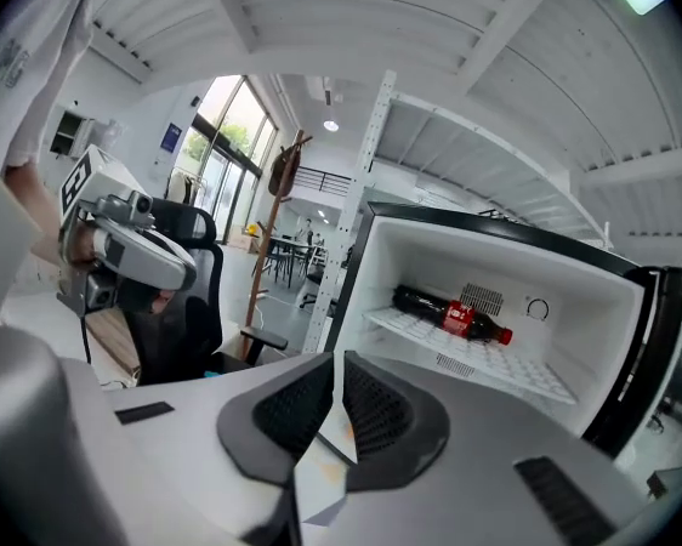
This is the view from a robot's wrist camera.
Euclidean the spot at (x=306, y=192)–the cola bottle at (x=455, y=312) (feet):
21.6
the cola bottle at (x=455, y=312) depth (feet):
1.0
depth of the spot at (x=381, y=121) (feet):
1.8
nearest pick (the spot at (x=205, y=271), the spot at (x=185, y=177)):
spot at (x=205, y=271)
measured depth of the spot at (x=333, y=134) (feet):
16.8
